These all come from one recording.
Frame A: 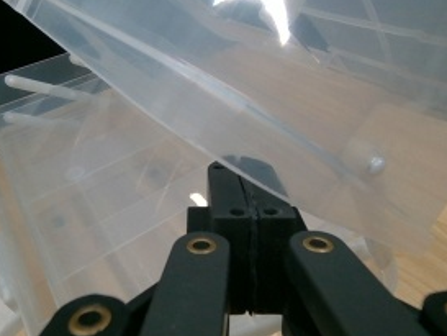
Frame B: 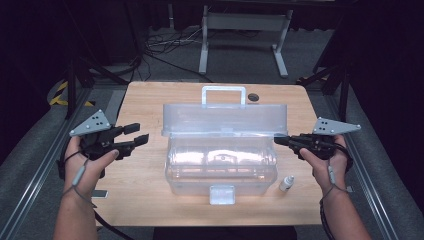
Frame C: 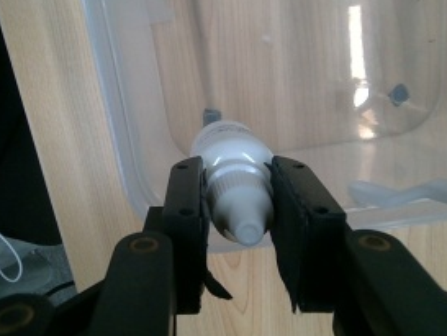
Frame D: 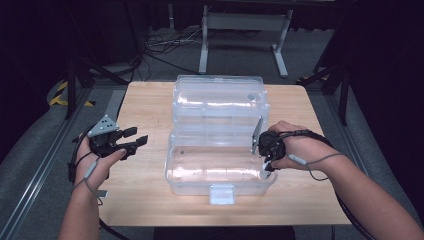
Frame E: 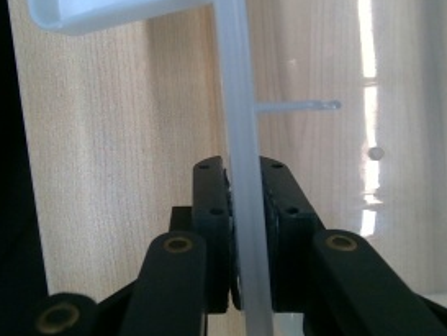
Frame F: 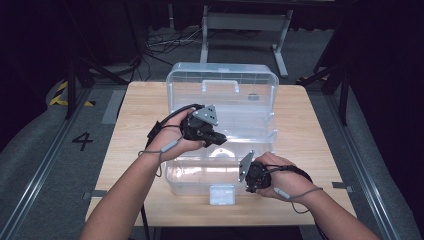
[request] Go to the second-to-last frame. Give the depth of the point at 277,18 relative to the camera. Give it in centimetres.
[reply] It's 15.7 centimeters away.
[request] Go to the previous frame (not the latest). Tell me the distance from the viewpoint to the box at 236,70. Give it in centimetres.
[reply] Close to 5.9 centimeters.
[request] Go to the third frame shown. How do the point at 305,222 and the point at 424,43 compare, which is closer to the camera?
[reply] Going with the point at 305,222.
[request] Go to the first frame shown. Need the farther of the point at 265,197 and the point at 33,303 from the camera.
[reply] The point at 33,303, it's more distant.
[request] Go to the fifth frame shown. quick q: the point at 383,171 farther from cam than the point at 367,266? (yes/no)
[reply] Yes.
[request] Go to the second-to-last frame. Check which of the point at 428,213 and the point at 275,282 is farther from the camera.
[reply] The point at 428,213.
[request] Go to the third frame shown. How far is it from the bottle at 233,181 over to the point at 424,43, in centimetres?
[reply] Just about 19.0 centimeters.
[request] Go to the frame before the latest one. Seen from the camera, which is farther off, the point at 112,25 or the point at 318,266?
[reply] The point at 112,25 is further.
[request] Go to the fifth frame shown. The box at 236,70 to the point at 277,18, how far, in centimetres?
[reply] Roughly 11.2 centimeters.
